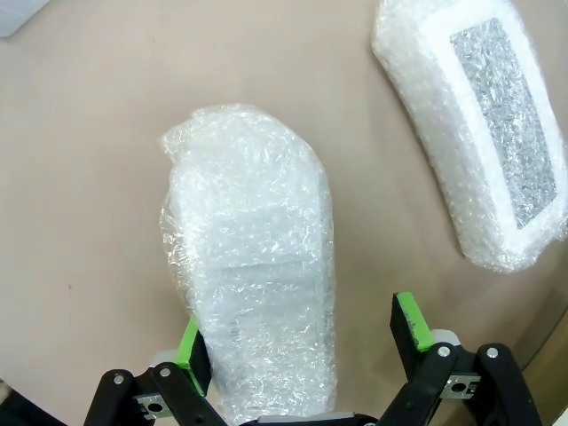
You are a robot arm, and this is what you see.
1. What's the camera depth reading for the point at (280, 327)? A rough figure will do.
4 inches
2. I need to know if the point at (429, 221) is closer than 10 inches to the camera.
yep
3. Could you check if the point at (245, 383) is closer to the camera than 10 inches?
yep
4. Guess how far the point at (442, 188) is from the lens. A rough figure will do.
7 inches
5. Figure out whether the point at (141, 318) or the point at (121, 380) is nearer the camera.
the point at (121, 380)
6. Say the depth of the point at (57, 66). A rough figure will do.
6 inches
